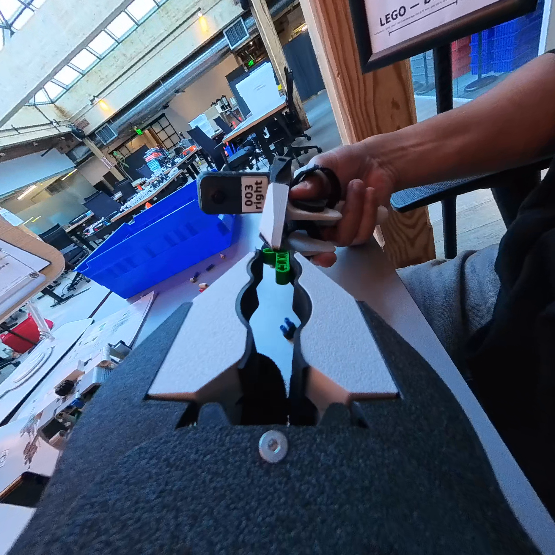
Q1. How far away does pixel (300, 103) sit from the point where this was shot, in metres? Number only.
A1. 4.40

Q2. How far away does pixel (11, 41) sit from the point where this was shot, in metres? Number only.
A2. 3.81

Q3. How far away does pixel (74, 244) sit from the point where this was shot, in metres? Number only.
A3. 4.19

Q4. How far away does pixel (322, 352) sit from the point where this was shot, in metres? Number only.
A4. 0.07

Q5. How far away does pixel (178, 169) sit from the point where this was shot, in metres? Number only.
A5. 3.74

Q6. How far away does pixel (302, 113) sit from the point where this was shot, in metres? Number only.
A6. 4.46

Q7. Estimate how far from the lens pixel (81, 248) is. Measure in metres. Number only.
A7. 4.29

